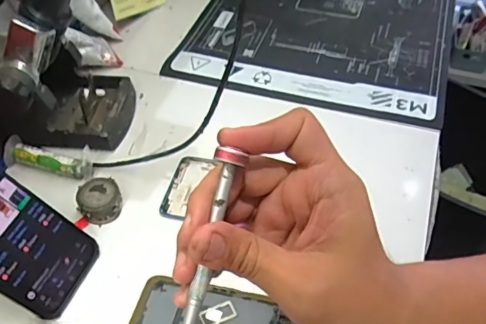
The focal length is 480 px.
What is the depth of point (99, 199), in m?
0.44
